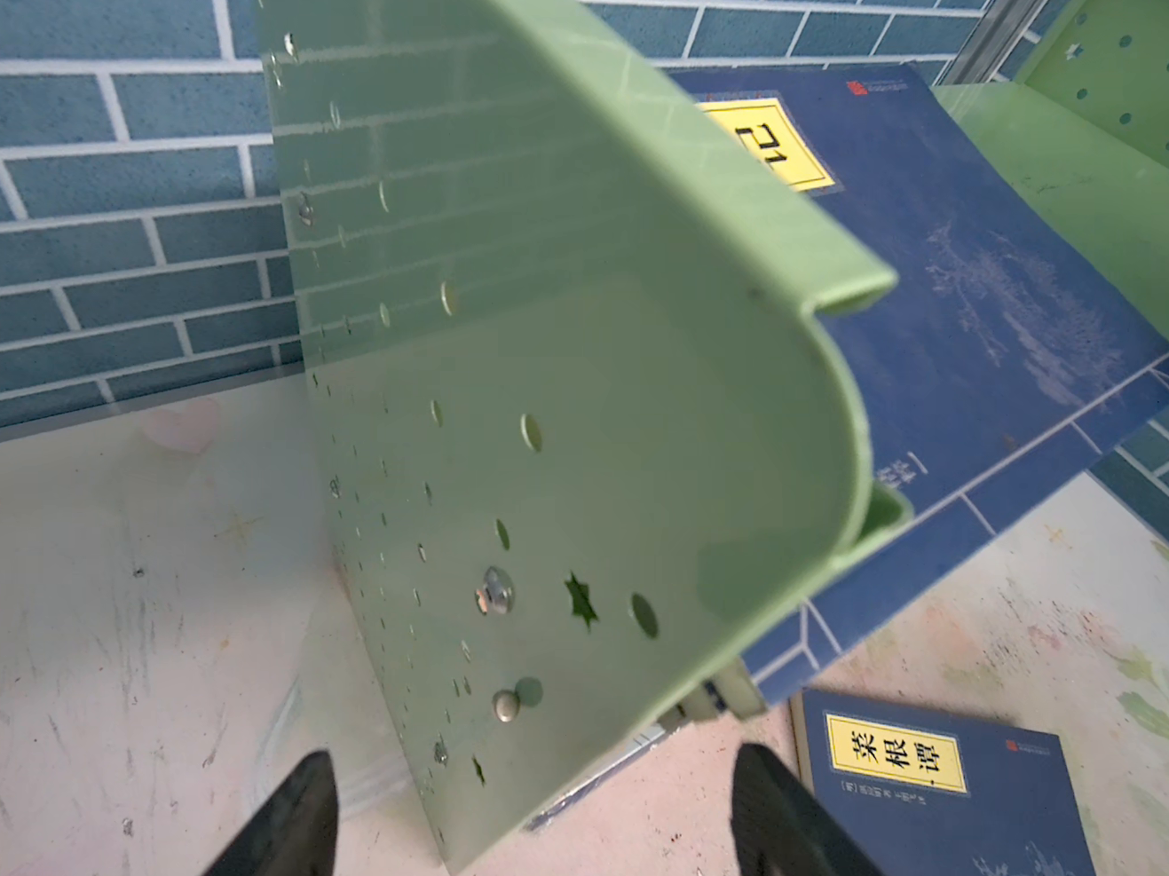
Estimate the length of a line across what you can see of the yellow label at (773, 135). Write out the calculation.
Real size ≈ 3.5 cm
Endpoints: (735, 100), (829, 186)
Size in pixels = √((829 − 735)² + (186 − 100)²) = 127 px
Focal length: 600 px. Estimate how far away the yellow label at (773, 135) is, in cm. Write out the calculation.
Distance from the camera = focal length × real size ÷ size in pixels = 600 × 3.5 ÷ 127 = 16.5 cm
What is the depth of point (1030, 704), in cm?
45.4
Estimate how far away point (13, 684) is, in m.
0.33
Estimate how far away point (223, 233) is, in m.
0.41
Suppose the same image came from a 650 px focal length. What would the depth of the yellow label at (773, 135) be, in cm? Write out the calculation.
Distance from the camera = focal length × real size ÷ size in pixels = 650 × 3.5 ÷ 127 = 17.9 cm
